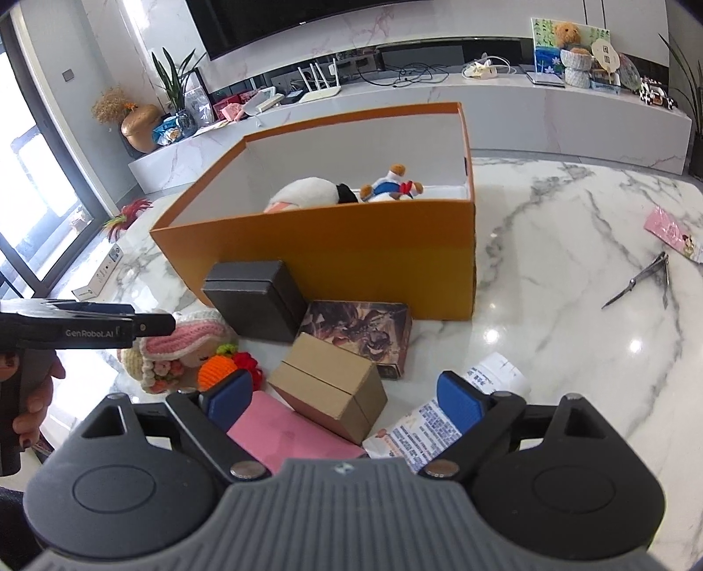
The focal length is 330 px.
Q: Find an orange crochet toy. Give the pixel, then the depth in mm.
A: 218,367, 242 mm
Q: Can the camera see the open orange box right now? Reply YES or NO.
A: YES
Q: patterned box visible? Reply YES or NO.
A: YES
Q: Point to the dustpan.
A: I don't see any dustpan in this image.
